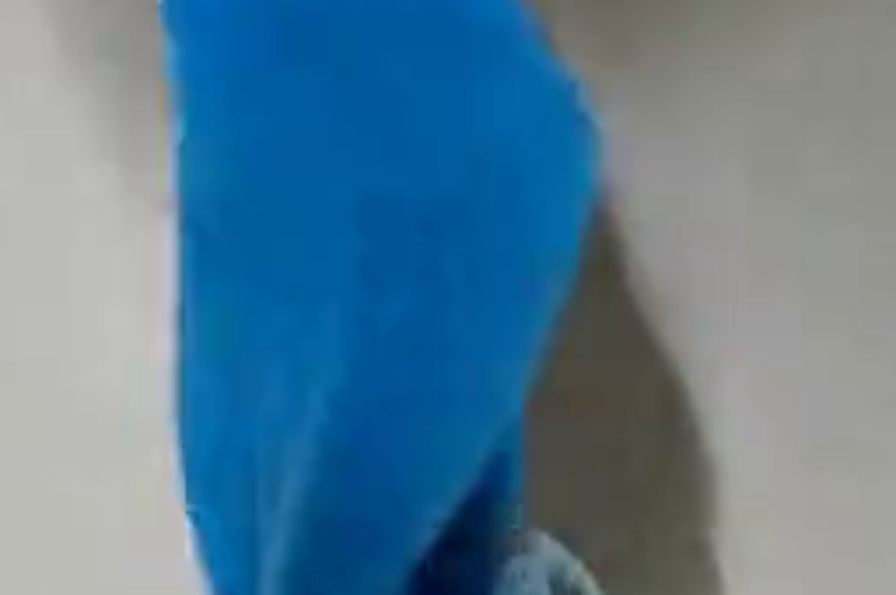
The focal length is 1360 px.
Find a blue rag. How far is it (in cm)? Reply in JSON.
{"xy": [383, 124], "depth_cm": 14.6}
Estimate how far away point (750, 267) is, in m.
0.212
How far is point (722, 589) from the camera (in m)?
0.237
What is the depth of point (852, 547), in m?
0.233
